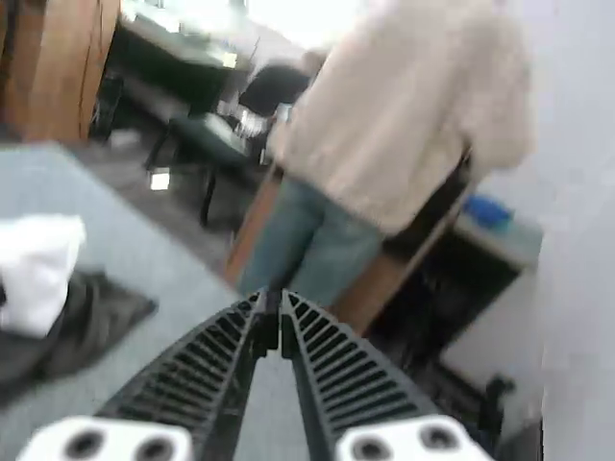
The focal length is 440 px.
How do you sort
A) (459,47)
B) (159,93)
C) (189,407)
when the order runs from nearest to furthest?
(189,407) → (459,47) → (159,93)

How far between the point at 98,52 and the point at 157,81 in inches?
16.34

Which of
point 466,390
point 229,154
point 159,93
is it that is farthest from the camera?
point 159,93

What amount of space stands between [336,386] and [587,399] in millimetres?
1062

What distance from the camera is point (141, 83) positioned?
7.843 feet

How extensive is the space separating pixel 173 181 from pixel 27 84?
70.8 centimetres

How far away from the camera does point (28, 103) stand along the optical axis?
1.84 m

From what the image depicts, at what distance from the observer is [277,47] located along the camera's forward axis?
229.9cm

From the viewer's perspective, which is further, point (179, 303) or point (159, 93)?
point (159, 93)

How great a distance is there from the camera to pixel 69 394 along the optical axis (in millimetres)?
422

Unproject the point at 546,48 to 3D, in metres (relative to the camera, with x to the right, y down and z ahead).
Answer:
(0.736, -0.530, 1.319)

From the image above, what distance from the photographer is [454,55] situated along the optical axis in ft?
2.43

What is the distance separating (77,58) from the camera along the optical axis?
188.4 cm

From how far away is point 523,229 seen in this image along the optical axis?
1416 mm

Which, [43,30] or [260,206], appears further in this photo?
[43,30]

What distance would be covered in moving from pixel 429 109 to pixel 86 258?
602mm

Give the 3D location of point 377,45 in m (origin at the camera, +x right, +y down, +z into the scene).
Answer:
(0.134, -0.318, 0.780)

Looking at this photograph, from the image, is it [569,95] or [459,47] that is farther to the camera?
[569,95]

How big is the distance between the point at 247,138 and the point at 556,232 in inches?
51.98

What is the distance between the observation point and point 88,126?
2.16 meters

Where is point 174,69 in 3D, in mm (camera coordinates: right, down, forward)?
(-667, -808, 2288)

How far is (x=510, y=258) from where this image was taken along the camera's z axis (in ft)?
4.04

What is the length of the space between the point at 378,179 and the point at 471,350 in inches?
39.87
